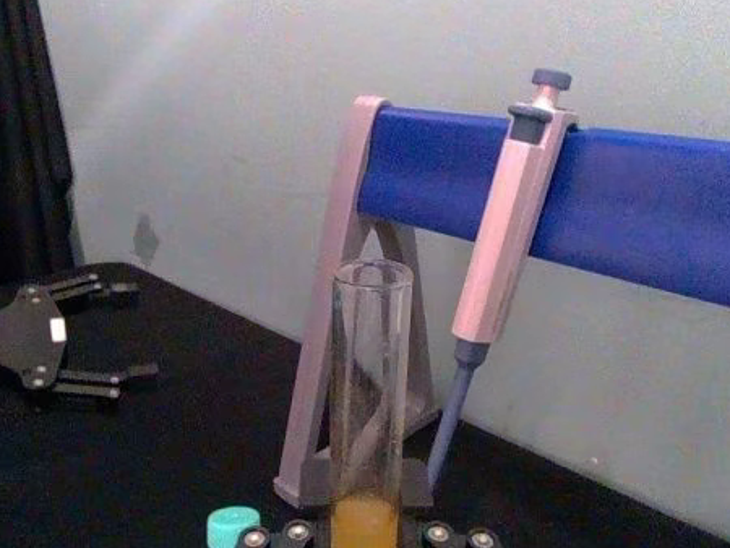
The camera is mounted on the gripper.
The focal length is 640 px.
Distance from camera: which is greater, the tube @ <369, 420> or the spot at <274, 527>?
the spot at <274, 527>
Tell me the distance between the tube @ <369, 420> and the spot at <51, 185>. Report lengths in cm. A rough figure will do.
approx. 95 cm
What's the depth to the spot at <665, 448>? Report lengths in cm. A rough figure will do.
approx. 45 cm
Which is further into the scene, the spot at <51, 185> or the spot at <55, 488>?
the spot at <51, 185>
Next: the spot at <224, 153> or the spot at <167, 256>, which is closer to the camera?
the spot at <224, 153>
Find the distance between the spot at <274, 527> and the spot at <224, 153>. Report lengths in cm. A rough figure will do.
approx. 41 cm
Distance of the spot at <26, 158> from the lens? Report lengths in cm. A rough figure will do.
approx. 91 cm
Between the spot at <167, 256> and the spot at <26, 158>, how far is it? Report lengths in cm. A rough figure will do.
approx. 29 cm
